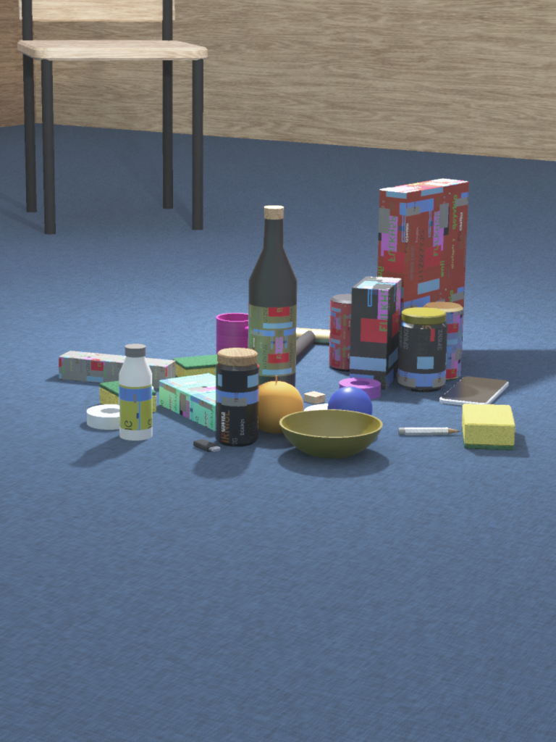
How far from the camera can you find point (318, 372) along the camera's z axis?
2746 millimetres

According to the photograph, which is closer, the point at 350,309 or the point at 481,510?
the point at 481,510

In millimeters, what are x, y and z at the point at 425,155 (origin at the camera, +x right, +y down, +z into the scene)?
(535, -783, 5917)

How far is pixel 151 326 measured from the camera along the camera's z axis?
3.073 meters

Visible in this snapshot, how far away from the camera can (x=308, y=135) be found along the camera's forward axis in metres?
6.270

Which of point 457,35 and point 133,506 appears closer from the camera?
point 133,506

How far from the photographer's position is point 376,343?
8.605ft

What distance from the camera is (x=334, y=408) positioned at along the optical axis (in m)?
2.370

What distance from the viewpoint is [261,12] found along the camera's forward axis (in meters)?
6.263

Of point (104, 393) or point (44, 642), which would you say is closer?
point (44, 642)

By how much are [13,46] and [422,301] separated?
4348 millimetres

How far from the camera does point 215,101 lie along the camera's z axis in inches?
253.79

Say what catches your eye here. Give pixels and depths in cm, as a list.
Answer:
- sponge [488, 427]: 230.9 cm
- bottle [135, 395]: 232.2 cm

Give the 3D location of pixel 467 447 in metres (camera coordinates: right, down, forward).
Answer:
(0.270, 0.109, 2.319)

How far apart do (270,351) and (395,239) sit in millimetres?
319

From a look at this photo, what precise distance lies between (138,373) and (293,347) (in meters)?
0.330

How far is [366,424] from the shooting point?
7.627 feet

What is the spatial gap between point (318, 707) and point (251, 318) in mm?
1114
